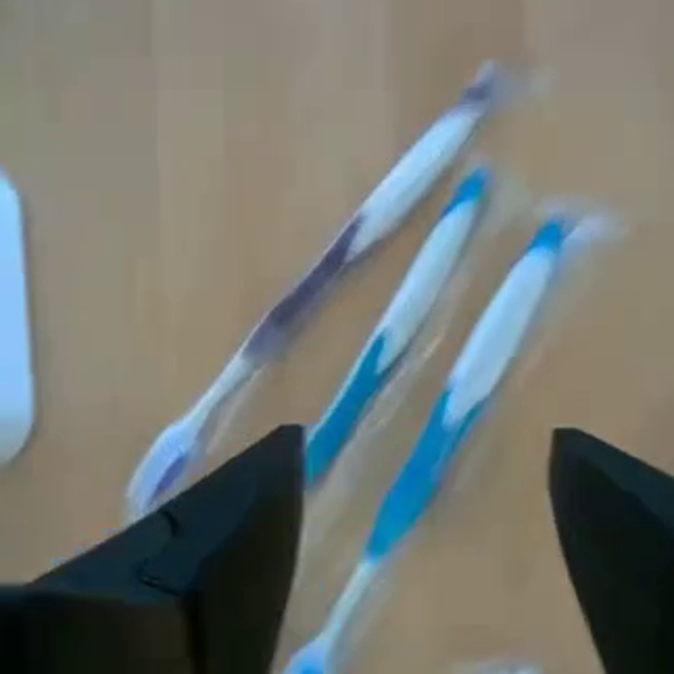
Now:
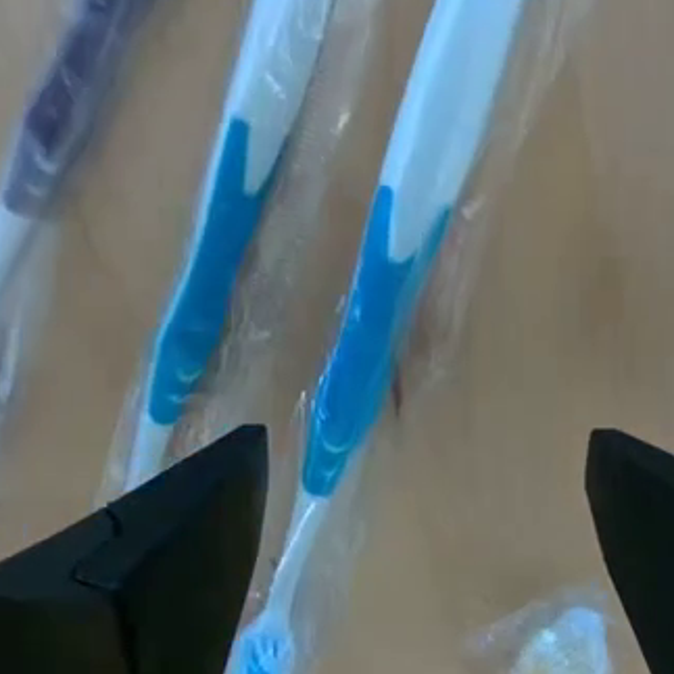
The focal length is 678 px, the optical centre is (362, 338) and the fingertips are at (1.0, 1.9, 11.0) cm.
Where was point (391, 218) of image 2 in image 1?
[449, 400]
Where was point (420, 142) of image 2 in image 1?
[474, 362]
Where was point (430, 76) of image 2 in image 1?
[487, 328]
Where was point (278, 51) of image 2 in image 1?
[414, 298]
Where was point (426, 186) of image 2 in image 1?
[472, 387]
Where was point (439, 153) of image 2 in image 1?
[481, 371]
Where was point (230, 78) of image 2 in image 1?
[384, 312]
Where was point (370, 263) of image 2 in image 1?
[432, 425]
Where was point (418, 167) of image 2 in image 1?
[470, 375]
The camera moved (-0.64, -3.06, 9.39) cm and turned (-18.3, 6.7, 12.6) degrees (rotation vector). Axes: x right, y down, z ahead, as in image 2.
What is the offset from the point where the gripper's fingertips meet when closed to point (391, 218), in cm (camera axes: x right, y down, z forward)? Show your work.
Match in image 1: (449, 400)
Lens distortion: small
Corrected for the turn = (449, 400) rotated by (18.3, -6.7, -12.6) degrees = (358, 170)
Shift in y = 170 - 218 = -48 px
Pixels from centre = 170 - 338 = -168 px
Depth = (focal length * move down - pixels from centre * move ahead) / shift = (678 * (-3.06) - (-168) * 9.39) / (-48) = (-2074.68 - (-1577.52)) / (-48) = -497.16 / (-48) = 10.4 cm
Right of the camera = (x - centre x) * depth / focal length = (391 - 362) * 10.4 / 678 = 0.4 cm
Down from the camera = (y - centre y) * depth / focal length = (218 - 338) * 10.4 / 678 = -1.8 cm
From the fingertips = (right, down, depth) - fingertips = (0.4, -1.8, 10.4) - (1.0, 1.9, 11.0) = (-0.6, -3.7, -0.6) cm
Would the fingertips close on that exact spot? no
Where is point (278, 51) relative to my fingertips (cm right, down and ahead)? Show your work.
Match in image 1: (414, 298)
Lens distortion: small, but the shift is too small to rely on once the turn is undone
Depth: about 10.8 cm
Right of the camera = (x - centre x) * depth / focal length = (278 - 362) * 10.8 / 678 = -1.3 cm
Down from the camera = (y - centre y) * depth / focal length = (51 - 338) * 10.8 / 678 = -4.6 cm
From the fingertips = (right, down, depth) - fingertips = (-1.3, -4.6, 10.8) - (1.0, 1.9, 11.0) = (-2.3, -6.5, -0.2) cm
Would the fingertips close on that exact spot? no
